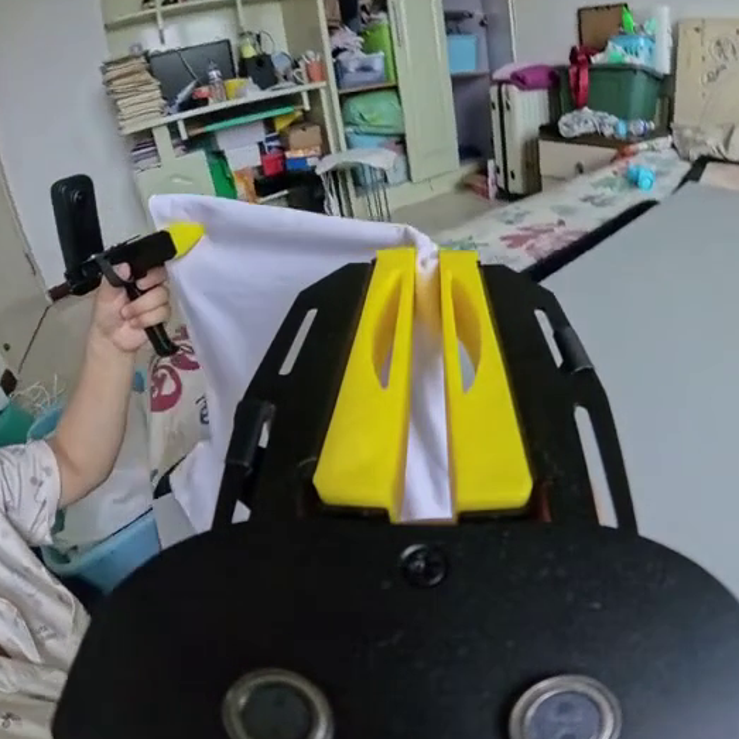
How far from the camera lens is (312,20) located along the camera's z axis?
2.15 m

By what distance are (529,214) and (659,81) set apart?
1802mm

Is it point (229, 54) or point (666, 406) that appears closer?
point (666, 406)

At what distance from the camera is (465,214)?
279.3 cm

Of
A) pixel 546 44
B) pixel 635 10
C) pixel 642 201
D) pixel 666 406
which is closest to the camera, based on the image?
pixel 666 406

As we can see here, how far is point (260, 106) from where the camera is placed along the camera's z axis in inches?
100.06

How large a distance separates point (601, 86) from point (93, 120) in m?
3.78

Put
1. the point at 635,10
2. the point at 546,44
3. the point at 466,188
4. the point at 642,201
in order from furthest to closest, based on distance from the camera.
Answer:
the point at 466,188 > the point at 546,44 > the point at 635,10 > the point at 642,201

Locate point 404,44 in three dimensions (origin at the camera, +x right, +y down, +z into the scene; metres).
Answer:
(0.198, -2.468, 2.382)

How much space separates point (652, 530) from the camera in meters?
0.36

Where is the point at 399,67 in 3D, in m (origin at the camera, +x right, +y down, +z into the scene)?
(0.164, -2.305, 2.483)

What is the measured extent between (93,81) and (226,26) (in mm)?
1180

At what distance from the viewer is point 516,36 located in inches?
90.80

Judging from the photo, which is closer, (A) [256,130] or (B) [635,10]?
(B) [635,10]

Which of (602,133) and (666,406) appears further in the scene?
(602,133)

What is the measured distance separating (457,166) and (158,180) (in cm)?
249.1

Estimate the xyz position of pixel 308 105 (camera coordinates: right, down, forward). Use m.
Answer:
(-0.527, -1.937, 2.557)

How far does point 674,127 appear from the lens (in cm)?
159.9

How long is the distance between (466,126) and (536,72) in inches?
48.04

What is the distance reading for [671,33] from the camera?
1391 millimetres

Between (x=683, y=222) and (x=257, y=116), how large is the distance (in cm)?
276.0

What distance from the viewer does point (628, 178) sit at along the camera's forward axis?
126.4 cm

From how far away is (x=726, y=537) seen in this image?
31.5 cm
